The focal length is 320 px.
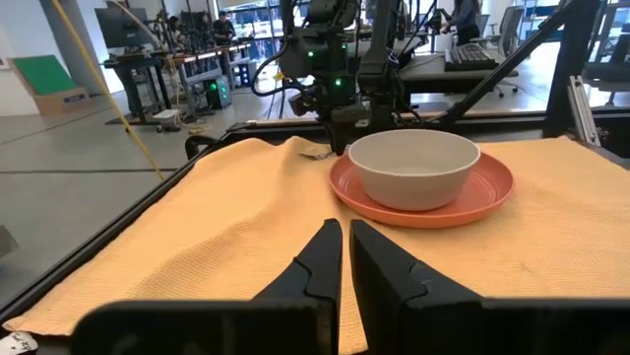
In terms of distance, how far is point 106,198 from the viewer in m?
2.60

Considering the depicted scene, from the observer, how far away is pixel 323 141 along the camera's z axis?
723mm

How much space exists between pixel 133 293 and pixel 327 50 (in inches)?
16.89

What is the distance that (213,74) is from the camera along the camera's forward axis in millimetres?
4967

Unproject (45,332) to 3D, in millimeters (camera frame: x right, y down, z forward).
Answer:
(-247, 138, 287)

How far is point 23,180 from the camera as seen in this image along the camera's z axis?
10.212ft

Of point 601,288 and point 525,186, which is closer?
point 601,288

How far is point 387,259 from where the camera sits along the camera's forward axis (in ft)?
0.24

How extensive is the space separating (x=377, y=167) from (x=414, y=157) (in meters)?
0.07

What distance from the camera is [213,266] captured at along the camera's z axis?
0.35 m

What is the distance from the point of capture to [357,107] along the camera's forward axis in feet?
1.74

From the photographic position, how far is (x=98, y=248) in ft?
1.34

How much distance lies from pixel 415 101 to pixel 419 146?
659 mm

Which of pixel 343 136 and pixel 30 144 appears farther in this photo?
pixel 30 144

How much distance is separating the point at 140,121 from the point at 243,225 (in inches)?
194.10

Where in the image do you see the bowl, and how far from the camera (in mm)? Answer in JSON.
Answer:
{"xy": [414, 166], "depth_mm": 503}

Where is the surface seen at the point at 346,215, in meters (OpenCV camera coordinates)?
(0.037, 0.045, 0.415)
